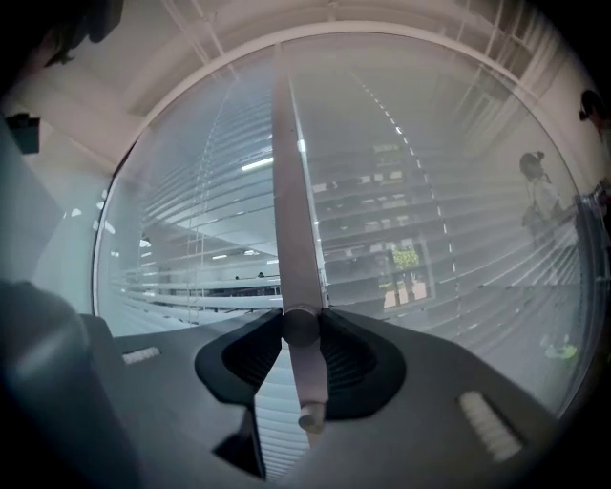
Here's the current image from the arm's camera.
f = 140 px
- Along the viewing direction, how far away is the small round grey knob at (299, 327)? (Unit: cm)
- 10.5 cm
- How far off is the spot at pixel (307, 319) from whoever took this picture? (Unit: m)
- 0.105 m
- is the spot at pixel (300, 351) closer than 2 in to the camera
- no
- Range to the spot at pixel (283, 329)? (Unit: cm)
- 10.6 cm
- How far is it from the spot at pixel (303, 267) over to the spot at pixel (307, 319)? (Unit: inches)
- 1.7 in
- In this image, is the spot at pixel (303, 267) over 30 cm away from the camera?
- no
